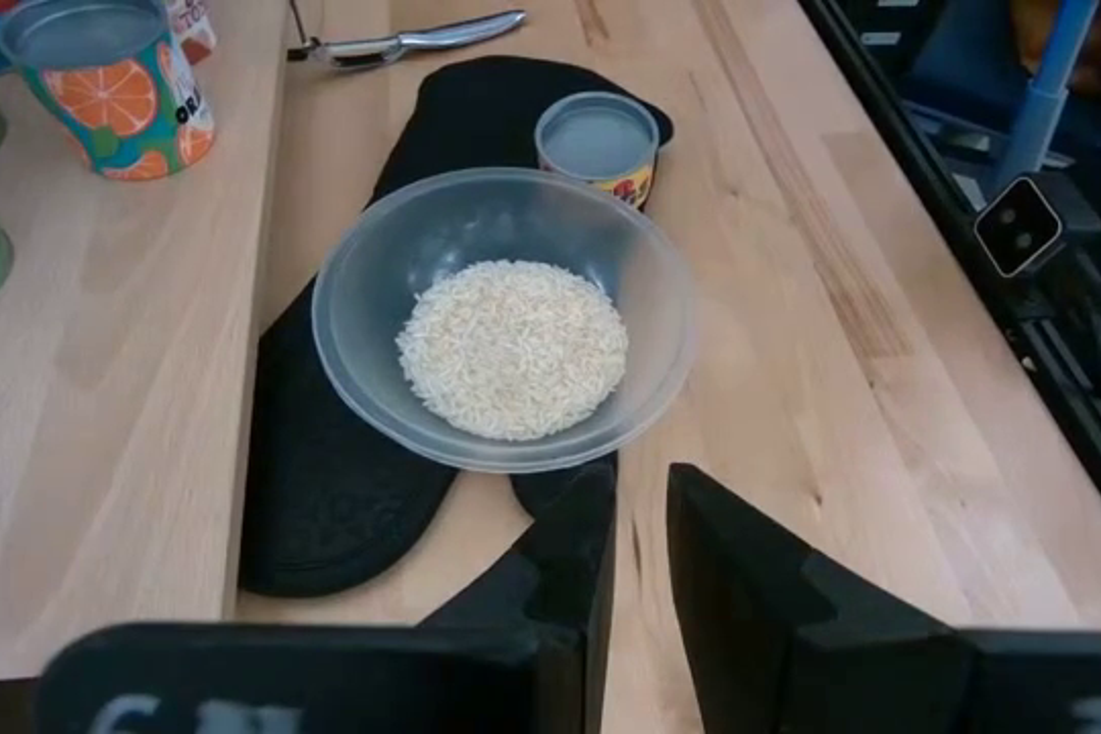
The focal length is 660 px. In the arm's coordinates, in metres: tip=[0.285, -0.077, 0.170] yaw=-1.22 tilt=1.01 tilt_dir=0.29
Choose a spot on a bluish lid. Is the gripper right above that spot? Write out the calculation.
Bluish lid: pixel (60, 33)
Where the gripper would land: (556, 704)
Error right in the image ≈ -0.221 m
Error up in the image ≈ 0.225 m
Image right, in the arm's axes = (cos(yaw), sin(yaw)) = (cos(-1.22), sin(-1.22)) = (0.344, -0.939)
Image up, in the arm's axes = (-sin(yaw), cos(yaw)) = (0.939, 0.344)
Move = error right · image right + error up · image up = -0.221 · (0.344, -0.939) + 0.225 · (0.939, 0.344) = (0.135, 0.285) m
New position = tip + move = (0.285, -0.077) + (0.135, 0.285) = (0.420, 0.208) m
Distance to move = √(0.135² + 0.285²) = 0.315 m
Lined up (within 0.02 m)? 0.315 ≥ 0.02, so no
